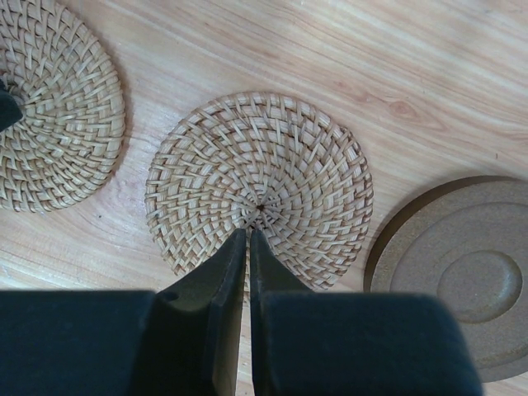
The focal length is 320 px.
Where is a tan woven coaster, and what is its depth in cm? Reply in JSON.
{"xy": [59, 153], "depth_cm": 14.4}
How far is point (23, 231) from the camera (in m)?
0.160
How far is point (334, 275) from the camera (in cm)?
15.9
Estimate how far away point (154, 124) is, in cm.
14.5
